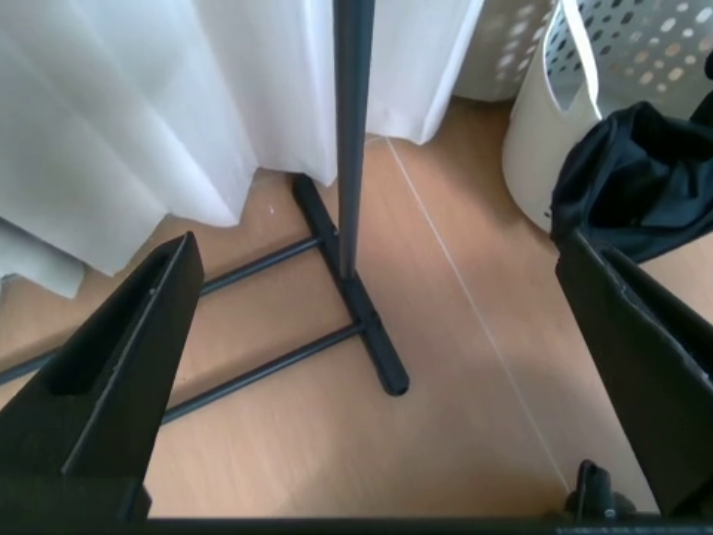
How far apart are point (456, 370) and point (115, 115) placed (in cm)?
60.5

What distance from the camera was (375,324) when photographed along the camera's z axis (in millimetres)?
785

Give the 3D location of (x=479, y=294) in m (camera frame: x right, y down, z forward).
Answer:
(0.206, 0.046, 0.836)

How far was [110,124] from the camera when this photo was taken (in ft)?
1.744

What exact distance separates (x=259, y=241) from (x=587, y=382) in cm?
59.5

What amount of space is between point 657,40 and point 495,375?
618mm

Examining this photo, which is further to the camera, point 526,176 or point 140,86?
point 526,176

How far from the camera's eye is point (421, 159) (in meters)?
0.909

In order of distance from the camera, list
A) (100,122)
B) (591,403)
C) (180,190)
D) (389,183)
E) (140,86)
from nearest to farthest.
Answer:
(140,86), (100,122), (180,190), (591,403), (389,183)

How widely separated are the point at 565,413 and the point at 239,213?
2.043 feet

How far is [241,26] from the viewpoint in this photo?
20.44 inches

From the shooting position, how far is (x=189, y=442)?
754 mm

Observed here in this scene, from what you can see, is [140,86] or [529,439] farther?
[529,439]

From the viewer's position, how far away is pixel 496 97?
0.914 m

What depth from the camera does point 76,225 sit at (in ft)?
2.089

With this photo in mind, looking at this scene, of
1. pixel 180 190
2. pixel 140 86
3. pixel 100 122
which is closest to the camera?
pixel 140 86

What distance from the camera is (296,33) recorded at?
50.0 cm

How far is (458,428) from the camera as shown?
0.771m

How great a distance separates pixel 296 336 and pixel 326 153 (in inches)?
11.76

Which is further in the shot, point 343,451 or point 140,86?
point 343,451

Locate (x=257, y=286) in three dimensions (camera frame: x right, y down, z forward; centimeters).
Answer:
(-17.0, 3.1, 82.7)

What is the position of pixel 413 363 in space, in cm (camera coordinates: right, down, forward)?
(9.1, 15.6, 80.0)

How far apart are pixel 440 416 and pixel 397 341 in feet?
0.450
